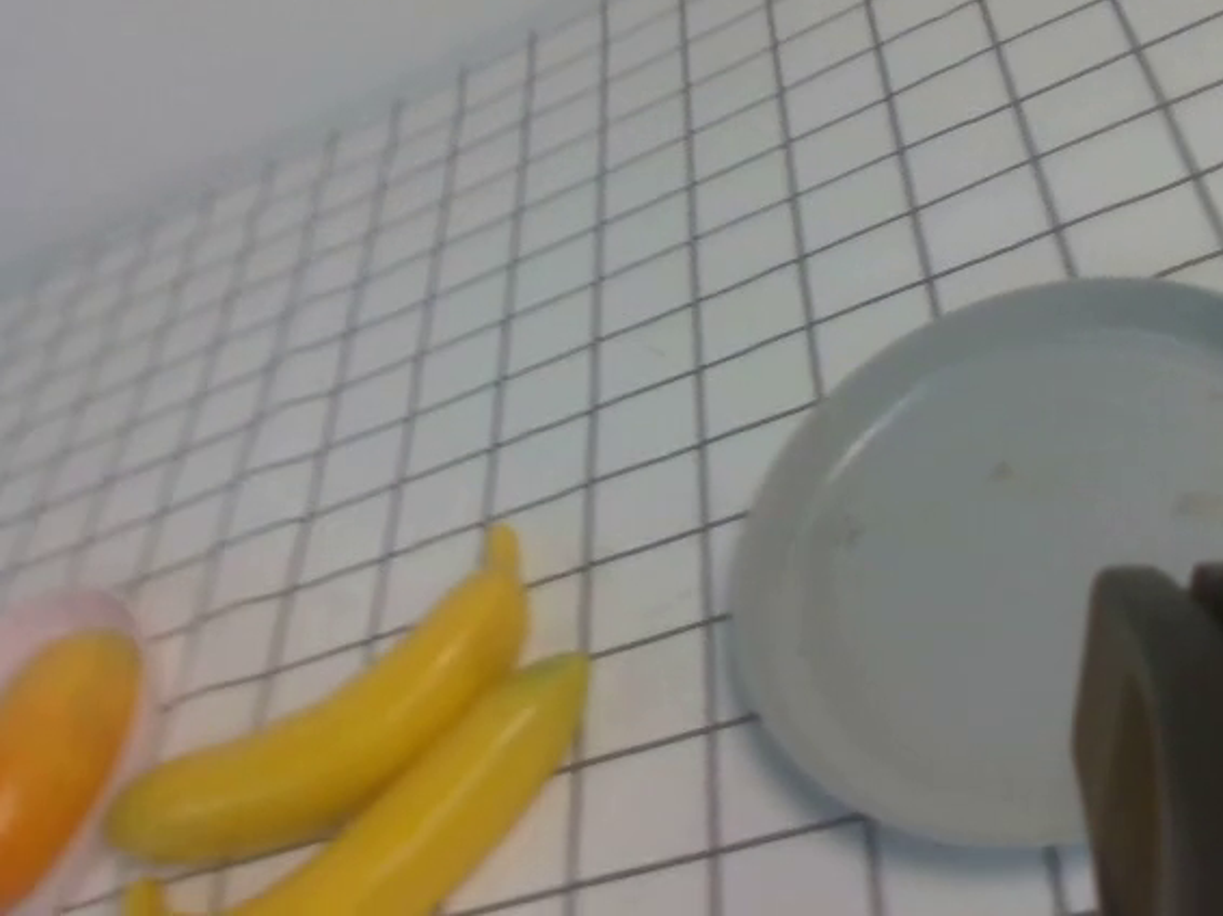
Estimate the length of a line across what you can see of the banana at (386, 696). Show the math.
True size ≈ 17.1 cm
Edges: (155, 859), (526, 599)
Size in the image = √((526 - 155)² + (859 - 599)²) = 453 px
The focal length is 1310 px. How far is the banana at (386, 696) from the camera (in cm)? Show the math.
Distance = focal length · true size / size in the image = 1310 · 17.1 / 453 = 49.5 cm
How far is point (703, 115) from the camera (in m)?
0.70
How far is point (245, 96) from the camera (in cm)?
91.0
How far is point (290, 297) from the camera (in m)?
0.82
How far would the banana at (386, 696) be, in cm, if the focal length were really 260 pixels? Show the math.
Distance = focal length · true size / size in the image = 260 · 17.1 / 453 = 9.8 cm
